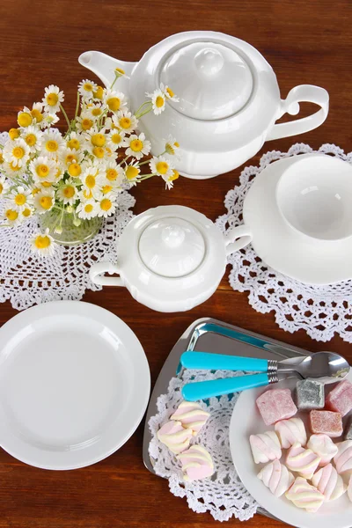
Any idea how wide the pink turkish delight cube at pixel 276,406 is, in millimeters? Looks like 35 mm.
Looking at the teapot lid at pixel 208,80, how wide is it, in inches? Best guess: 3.7 in.
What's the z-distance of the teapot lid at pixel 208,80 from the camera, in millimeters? The teapot lid at pixel 208,80 sits about 861 mm away.
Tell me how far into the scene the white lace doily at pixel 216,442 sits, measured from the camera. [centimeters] 86.5 cm, roughly.
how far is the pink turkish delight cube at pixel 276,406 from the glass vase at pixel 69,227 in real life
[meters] Straight line: 0.290 m.
